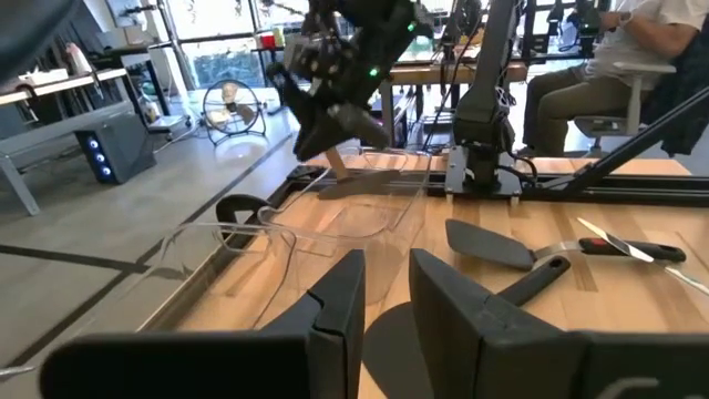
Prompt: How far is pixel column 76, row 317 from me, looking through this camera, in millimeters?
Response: 1676 mm

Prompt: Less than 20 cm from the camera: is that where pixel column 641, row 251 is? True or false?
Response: false

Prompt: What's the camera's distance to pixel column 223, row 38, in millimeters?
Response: 4477 mm

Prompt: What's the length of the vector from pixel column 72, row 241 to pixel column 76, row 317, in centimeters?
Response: 84.1 cm

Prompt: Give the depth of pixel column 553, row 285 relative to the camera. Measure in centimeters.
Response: 43.2 cm

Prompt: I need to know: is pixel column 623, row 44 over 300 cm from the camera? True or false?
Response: false

